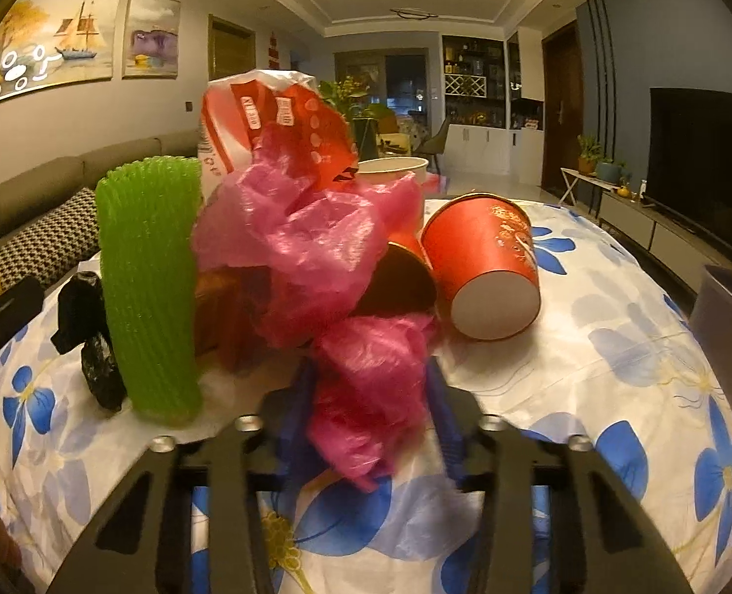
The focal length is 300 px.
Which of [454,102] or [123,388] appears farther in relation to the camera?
[454,102]

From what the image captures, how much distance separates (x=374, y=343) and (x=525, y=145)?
4.725 meters

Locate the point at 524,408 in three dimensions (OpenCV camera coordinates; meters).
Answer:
(0.069, 0.049, 0.114)

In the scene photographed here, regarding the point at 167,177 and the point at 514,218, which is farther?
the point at 514,218

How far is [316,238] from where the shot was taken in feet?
0.356

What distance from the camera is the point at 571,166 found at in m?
2.744

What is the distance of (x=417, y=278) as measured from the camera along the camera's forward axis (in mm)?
172

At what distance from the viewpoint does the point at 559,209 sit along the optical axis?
339 millimetres

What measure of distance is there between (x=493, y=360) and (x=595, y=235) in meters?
0.260

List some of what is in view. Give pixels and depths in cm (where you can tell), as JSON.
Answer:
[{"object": "crumpled pink plastic bag", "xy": [366, 400], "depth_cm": 11.0}, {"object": "red-and-white snack bag", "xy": [275, 115], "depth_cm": 11.3}, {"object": "green foam net sleeve", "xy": [147, 291]}, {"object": "worktop", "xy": [593, 365], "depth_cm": 11.7}, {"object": "red paper cup", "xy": [490, 262], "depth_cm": 14.7}, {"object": "black plastic bag", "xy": [91, 336]}]

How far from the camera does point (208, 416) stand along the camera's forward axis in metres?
0.134

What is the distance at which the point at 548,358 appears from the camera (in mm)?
132

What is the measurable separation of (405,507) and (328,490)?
3.1cm

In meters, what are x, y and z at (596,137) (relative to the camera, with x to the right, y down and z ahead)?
(2.286, -1.580, 2.066)

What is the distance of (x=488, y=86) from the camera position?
3654mm

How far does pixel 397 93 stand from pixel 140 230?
517.2 cm

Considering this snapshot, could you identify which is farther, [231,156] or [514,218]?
[514,218]

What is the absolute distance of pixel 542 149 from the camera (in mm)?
3474
